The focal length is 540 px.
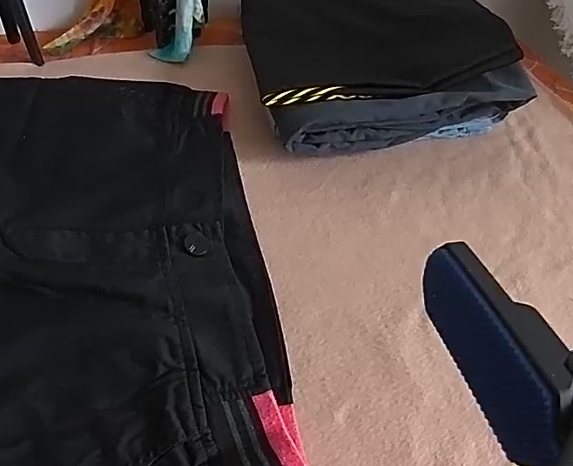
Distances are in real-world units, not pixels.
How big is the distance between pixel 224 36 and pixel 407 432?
488mm

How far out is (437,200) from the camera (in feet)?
1.451

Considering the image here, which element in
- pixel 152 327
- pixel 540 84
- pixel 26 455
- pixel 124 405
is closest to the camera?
pixel 26 455

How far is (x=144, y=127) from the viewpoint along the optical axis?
1.509ft

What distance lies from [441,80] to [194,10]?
0.280 metres

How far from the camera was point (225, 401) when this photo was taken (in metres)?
0.298

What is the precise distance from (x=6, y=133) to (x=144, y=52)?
0.643ft

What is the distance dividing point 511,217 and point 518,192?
34 mm

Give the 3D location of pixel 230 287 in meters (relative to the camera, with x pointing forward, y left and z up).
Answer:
(0.353, 0.036, -0.036)

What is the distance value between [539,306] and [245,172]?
261 millimetres

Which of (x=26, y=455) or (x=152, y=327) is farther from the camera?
(x=152, y=327)

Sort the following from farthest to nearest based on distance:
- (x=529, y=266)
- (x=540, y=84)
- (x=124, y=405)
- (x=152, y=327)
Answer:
(x=540, y=84)
(x=529, y=266)
(x=152, y=327)
(x=124, y=405)

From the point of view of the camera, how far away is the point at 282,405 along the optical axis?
303 millimetres

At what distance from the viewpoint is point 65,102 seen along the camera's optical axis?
0.476 m

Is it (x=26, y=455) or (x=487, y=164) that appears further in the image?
(x=487, y=164)

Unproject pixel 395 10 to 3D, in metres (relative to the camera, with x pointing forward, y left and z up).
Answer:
(0.503, -0.116, 0.217)

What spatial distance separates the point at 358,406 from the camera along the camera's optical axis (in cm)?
31.5

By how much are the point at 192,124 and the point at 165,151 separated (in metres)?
0.043

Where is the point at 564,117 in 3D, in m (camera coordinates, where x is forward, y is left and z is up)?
(0.547, -0.321, 0.110)

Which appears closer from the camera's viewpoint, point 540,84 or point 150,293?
point 150,293

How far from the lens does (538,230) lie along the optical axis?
0.424 m

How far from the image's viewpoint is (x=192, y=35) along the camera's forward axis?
0.537 meters

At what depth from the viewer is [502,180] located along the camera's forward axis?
0.466 metres
